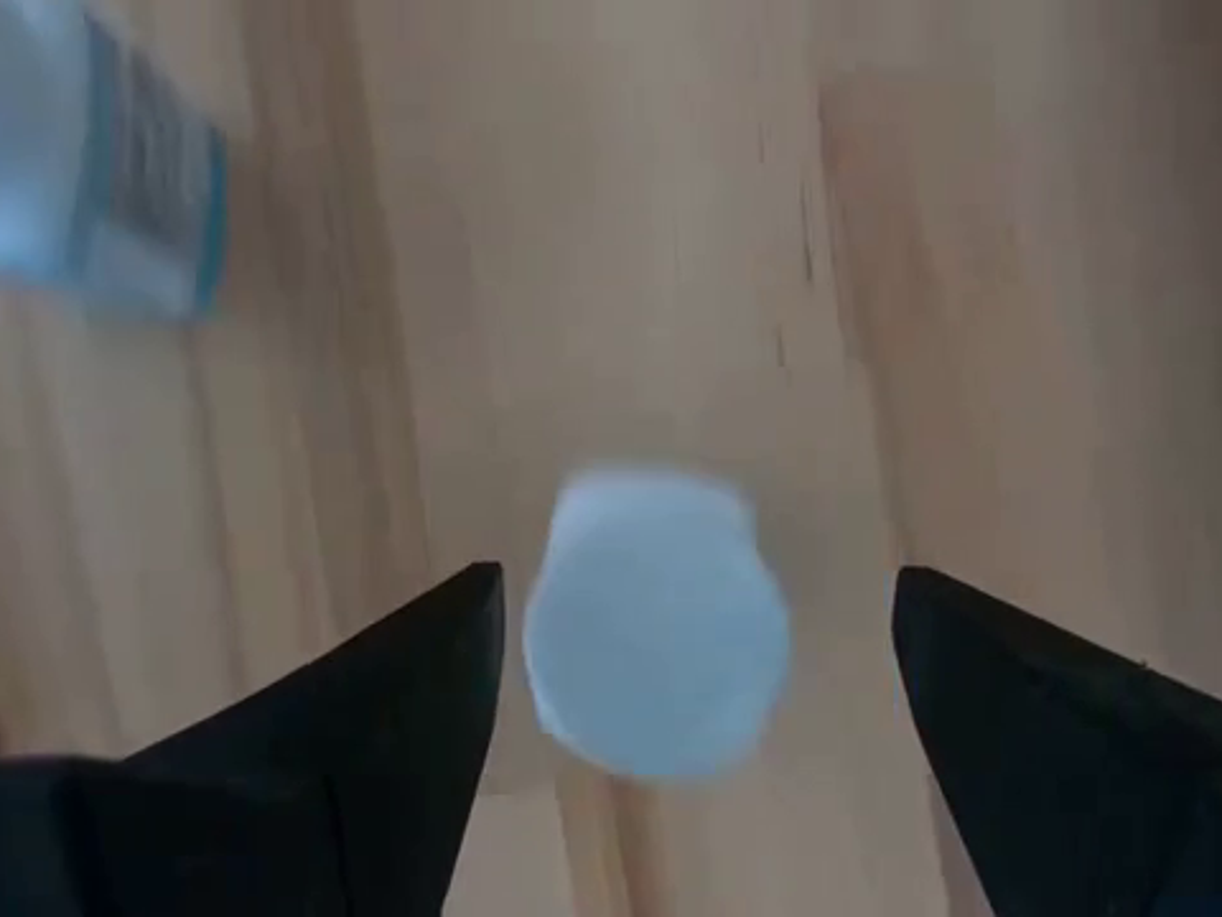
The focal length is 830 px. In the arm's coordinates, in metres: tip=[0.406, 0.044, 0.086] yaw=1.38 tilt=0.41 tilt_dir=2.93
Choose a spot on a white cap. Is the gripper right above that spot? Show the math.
White cap: pixel (660, 645)
Where the gripper would land: (708, 600)
Gap right in the picture ≈ -0.007 m
Gap up in the picture ≈ -0.006 m
Picture right, in the arm's axes = (cos(yaw), sin(yaw)) = (cos(1.38), sin(1.38)) = (0.190, 0.982)
Picture up, in the arm's axes = (-sin(yaw), cos(yaw)) = (-0.982, 0.190)
Move = gap right × picture right + gap up × picture up = -0.007 × (0.190, 0.982) + (-0.006) × (-0.982, 0.190) = (0.005, -0.008) m
Target = tip + move = (0.406, 0.044) + (0.005, -0.008) = (0.411, 0.036) m
Length of the move = √(0.005² + (-0.008)²) = 0.009 m
Lined up (within 0.02 m)? 0.009 < 0.02, so yes
